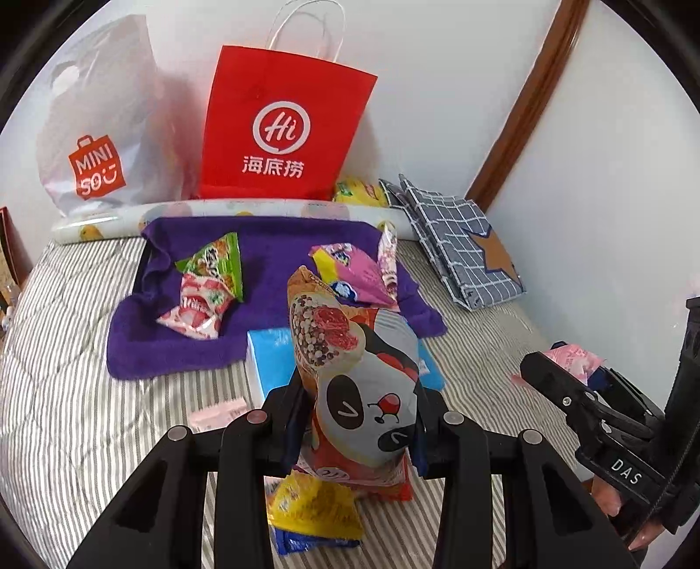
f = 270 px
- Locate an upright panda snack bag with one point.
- (358,384)
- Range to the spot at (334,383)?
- The spot at (334,383) sits about 8.1 centimetres away.
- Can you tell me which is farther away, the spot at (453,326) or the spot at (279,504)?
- The spot at (453,326) is more distant.
